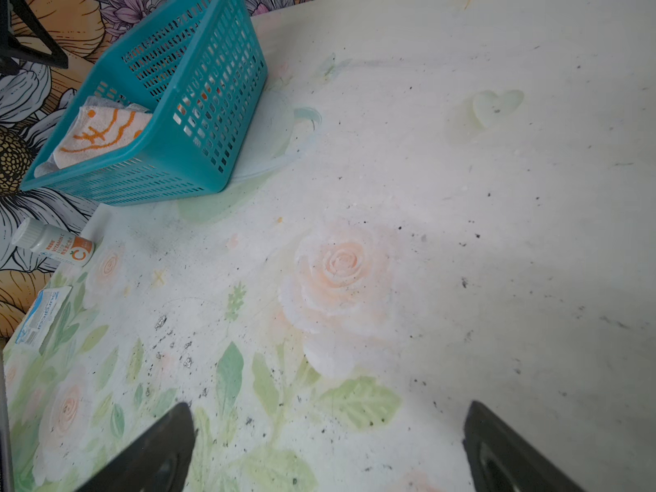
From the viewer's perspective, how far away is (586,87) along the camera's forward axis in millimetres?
183

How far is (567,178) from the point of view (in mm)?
167

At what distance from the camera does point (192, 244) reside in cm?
32.5

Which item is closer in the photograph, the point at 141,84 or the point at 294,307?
the point at 294,307

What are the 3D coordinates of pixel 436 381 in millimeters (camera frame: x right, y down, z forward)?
(62, 73, 155)

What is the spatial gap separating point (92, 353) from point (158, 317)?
4.80 inches

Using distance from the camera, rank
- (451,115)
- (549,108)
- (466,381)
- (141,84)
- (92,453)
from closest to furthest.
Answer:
(466,381), (549,108), (451,115), (92,453), (141,84)

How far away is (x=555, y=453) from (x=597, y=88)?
20.3cm

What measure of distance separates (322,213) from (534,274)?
159mm

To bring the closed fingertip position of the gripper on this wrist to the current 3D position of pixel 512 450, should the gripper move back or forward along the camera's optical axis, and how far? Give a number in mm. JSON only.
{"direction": "back", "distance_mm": 25}

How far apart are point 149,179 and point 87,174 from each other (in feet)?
0.238

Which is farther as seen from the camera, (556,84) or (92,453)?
(92,453)

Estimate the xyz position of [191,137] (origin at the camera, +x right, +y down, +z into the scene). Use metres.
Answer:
(-0.135, -0.099, 0.277)

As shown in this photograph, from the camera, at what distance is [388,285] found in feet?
0.629

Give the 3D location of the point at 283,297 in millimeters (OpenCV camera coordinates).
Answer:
(-37, 41, 230)

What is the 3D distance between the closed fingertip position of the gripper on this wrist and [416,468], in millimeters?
91

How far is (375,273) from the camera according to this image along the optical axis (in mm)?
199

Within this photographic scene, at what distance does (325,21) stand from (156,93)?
0.330 metres

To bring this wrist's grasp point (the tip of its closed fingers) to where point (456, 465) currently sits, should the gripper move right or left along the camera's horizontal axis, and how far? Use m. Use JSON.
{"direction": "right", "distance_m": 0.067}

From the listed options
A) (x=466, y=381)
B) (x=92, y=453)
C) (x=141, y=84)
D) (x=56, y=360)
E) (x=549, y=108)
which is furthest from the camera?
(x=141, y=84)

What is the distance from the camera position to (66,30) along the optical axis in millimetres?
471

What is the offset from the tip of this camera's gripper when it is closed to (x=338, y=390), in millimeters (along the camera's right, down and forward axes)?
(8, 35, 87)

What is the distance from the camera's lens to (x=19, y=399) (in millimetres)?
379

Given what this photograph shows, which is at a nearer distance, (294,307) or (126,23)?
(294,307)

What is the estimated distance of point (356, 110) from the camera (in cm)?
28.1

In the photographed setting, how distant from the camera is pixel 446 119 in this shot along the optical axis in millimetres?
225

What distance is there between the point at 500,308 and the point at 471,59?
19.8 cm
